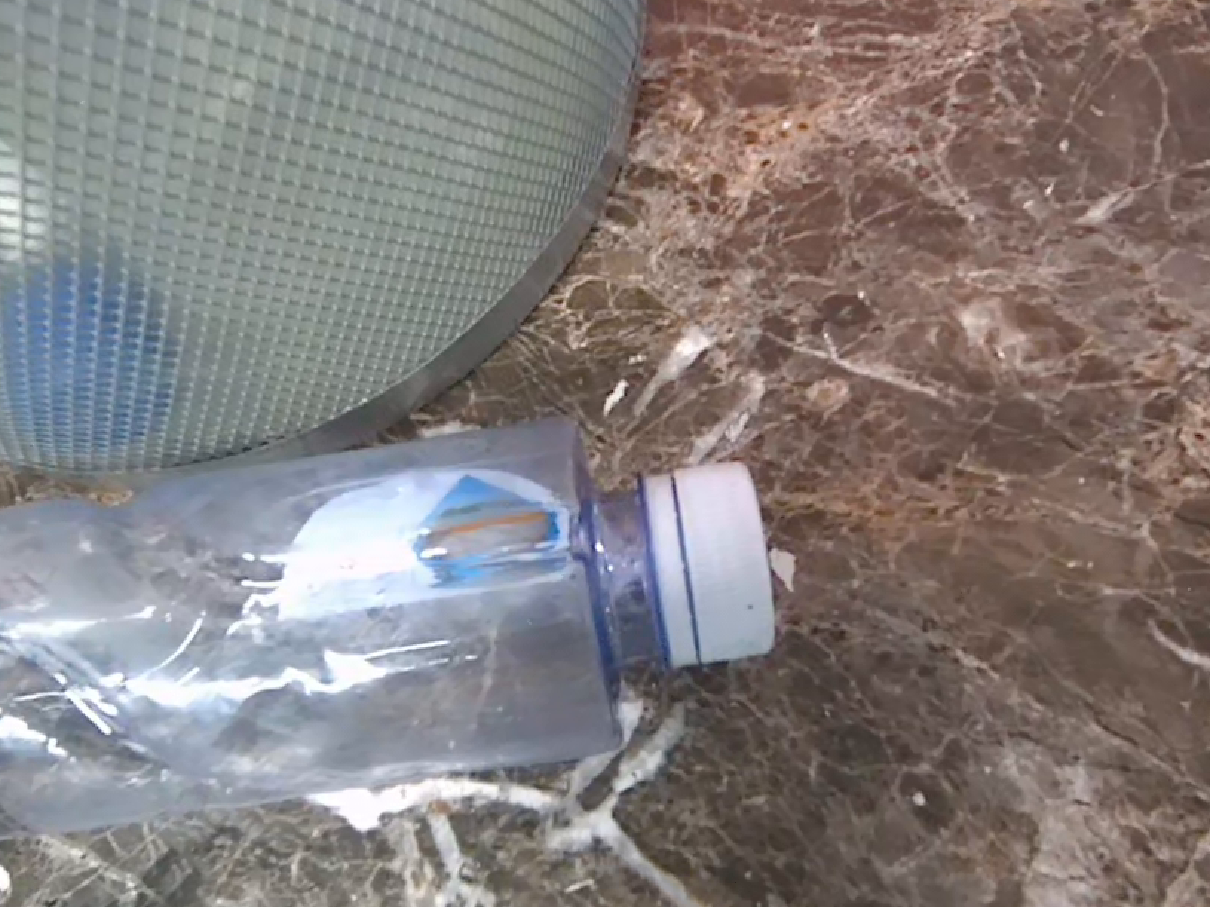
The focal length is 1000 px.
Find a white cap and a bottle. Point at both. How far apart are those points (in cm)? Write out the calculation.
White cap: at (700, 502), depth ≈ 16.3 cm
Bottle: at (314, 625), depth ≈ 15.5 cm
Gap across the image ≈ 6.3 cm
Depth gap = 16.3 - 15.5 = 0.8 cm
Straight-line distance = sqrt(gap across the image^2 + depth gap^2) = sqrt(6.3^2 + 0.8^2) = 6.4 cm
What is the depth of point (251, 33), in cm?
12.0
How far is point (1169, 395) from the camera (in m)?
0.20
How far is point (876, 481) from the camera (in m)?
0.21
